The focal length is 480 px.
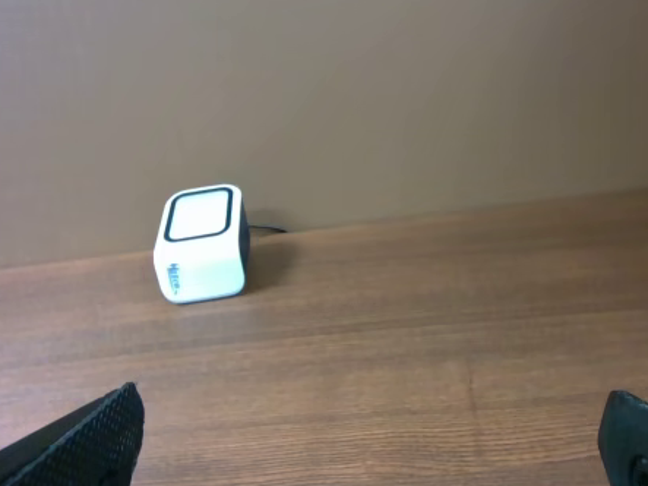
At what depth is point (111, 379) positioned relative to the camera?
1.405ft

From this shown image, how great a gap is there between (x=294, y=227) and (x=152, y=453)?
35.7 cm

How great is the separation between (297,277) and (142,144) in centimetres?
26.3

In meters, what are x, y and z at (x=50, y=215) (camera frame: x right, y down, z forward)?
(-0.359, -0.036, 0.663)

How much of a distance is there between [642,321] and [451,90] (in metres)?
0.328

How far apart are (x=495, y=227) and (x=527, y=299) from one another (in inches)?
6.13

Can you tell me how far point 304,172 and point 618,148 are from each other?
0.400 m

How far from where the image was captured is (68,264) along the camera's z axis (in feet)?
2.213

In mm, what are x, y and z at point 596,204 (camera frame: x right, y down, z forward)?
(345, -49, 568)

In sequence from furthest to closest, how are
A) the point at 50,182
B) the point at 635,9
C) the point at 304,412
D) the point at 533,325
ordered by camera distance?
the point at 50,182 → the point at 635,9 → the point at 533,325 → the point at 304,412

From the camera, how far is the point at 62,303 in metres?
0.574

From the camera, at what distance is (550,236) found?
1.693ft

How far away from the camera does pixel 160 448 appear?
0.346 m

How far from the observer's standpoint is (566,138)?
56.4 centimetres

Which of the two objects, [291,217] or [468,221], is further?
[291,217]

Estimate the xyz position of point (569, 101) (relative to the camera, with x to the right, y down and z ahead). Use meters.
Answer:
(0.298, -0.171, 0.545)

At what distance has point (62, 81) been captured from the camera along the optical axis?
0.580 meters

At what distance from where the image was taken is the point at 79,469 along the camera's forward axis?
8.0 cm

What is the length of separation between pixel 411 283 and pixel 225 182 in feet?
0.934

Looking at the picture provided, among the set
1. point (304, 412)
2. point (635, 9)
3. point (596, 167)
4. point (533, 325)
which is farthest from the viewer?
point (596, 167)

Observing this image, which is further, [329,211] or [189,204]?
[329,211]

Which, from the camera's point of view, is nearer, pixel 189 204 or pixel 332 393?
pixel 332 393

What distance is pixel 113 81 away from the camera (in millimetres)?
576
